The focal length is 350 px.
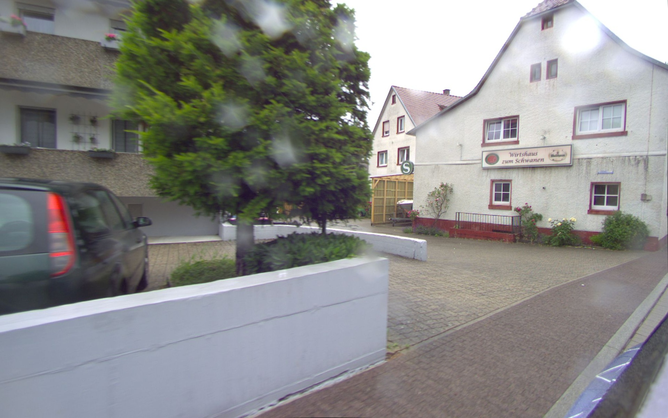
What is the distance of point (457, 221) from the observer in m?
17.1

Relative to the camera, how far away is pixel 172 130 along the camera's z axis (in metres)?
2.80

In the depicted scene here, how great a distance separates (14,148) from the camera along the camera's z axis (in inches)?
329

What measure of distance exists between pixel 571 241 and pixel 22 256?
15.8 meters

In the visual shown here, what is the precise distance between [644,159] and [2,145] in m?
20.2

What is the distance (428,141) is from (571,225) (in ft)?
25.4

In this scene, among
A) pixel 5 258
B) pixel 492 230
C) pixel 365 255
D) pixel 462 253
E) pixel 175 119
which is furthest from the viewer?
pixel 492 230

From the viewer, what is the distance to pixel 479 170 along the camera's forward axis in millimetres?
16379

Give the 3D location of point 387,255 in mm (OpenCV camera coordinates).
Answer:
(1409, 1183, 8451)

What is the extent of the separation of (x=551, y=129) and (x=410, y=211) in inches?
394

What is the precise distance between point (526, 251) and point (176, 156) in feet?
38.4

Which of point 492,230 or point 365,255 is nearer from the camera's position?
point 365,255

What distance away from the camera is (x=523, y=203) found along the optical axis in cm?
1501

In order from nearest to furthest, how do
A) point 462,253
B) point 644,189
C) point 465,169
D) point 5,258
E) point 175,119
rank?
1. point 5,258
2. point 175,119
3. point 462,253
4. point 644,189
5. point 465,169

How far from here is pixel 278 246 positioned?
9.43 meters

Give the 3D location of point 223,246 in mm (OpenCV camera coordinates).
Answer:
(-2892, 1092, 9390)

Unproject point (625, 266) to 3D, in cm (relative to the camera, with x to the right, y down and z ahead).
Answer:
(704, 141, 823)

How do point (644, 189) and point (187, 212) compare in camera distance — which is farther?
point (644, 189)

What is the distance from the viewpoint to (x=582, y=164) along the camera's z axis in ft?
43.7

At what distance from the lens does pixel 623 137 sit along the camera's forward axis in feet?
41.0

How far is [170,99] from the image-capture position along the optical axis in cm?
274

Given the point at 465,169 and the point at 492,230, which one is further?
the point at 465,169

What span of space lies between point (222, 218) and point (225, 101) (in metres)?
0.87
